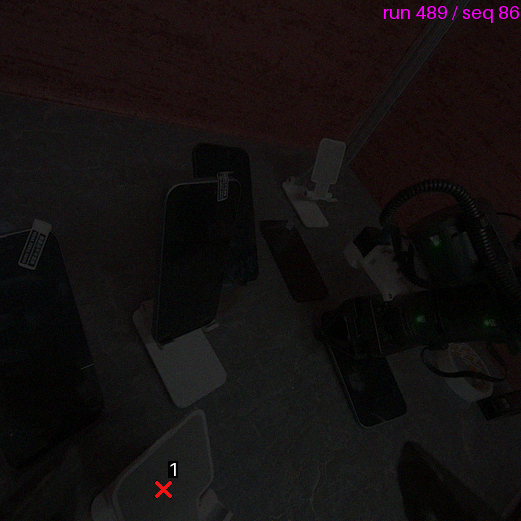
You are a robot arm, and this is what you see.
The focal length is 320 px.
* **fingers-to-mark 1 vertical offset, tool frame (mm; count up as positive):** -99
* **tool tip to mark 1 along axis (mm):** 55
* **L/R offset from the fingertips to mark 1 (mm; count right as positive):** -43
